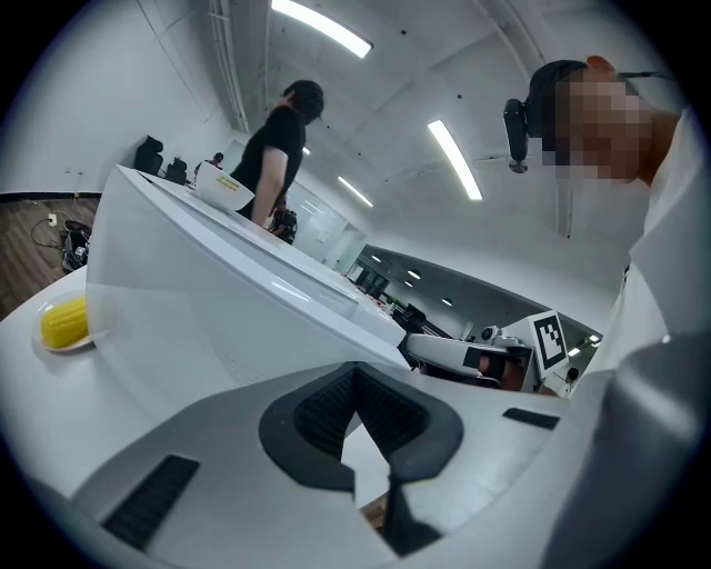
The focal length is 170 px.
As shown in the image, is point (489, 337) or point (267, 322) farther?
point (489, 337)

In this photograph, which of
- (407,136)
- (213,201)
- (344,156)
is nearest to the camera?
(213,201)

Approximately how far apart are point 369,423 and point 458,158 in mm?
2378

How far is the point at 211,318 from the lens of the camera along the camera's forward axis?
0.306ft

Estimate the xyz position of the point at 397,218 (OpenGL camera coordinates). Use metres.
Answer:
(1.316, 1.968, -4.983)

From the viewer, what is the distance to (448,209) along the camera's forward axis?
11.939ft

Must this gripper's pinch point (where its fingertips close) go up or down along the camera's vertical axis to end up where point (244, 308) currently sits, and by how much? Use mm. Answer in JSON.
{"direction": "up", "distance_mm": 36}

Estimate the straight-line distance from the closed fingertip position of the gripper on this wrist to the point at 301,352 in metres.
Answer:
0.044

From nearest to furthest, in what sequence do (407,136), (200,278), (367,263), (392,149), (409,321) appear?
(200,278)
(409,321)
(407,136)
(392,149)
(367,263)

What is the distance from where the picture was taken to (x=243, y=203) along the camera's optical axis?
220 millimetres

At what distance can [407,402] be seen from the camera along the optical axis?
6.4cm

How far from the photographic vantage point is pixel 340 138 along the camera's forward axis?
137.77 inches

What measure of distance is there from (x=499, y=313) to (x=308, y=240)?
18.717 feet

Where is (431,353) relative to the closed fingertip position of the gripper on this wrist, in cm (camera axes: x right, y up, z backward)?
(7.1, -2.2, -4.6)

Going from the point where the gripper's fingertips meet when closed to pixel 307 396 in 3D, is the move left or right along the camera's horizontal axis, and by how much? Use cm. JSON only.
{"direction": "left", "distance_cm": 3.0}

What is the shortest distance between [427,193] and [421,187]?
0.231 metres

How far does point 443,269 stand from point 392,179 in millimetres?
2714

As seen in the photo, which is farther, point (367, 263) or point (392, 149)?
point (367, 263)

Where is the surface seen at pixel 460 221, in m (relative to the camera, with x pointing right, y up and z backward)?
(2.394, 1.352, -3.330)

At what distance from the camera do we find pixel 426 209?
13.823ft

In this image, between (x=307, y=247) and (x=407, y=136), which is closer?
(x=407, y=136)

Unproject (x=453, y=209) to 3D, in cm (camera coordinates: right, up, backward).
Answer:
(237.8, 173.0, -352.3)

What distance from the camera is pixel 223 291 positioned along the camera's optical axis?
9.4cm

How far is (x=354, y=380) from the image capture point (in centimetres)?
9.7

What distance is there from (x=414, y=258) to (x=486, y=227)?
1803 mm

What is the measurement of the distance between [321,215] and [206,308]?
5.309 metres

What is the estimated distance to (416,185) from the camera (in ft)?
12.245
